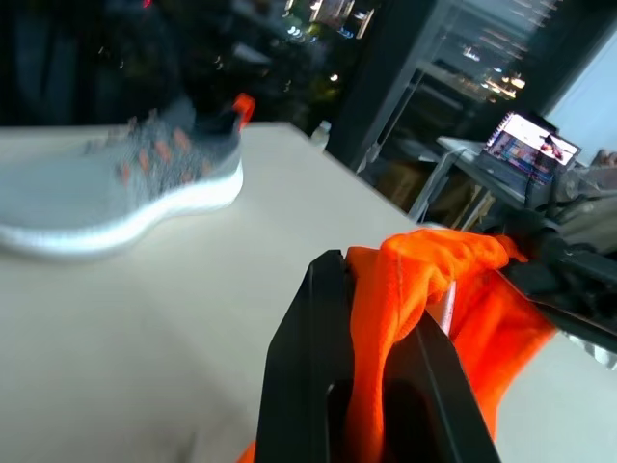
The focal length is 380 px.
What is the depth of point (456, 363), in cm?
6.1
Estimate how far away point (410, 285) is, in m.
0.066
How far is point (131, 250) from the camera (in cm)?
35.1
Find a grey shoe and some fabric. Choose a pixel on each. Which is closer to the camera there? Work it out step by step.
Grey shoe: pixel (133, 173), depth ≈ 33.4 cm
Fabric: pixel (497, 332), depth ≈ 11.7 cm
Comparison: 11.7 < 33.4
Answer: fabric
